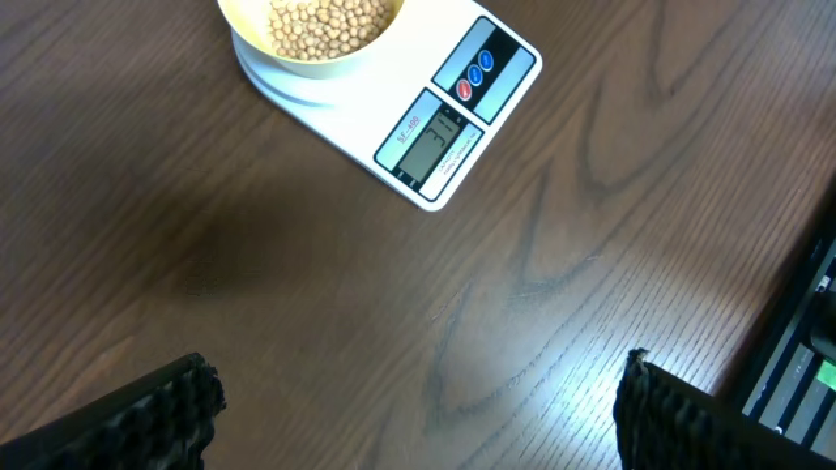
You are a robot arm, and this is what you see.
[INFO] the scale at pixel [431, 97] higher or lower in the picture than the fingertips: Higher.
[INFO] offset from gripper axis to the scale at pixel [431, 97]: 0.7 cm to the right / 2.6 cm up.
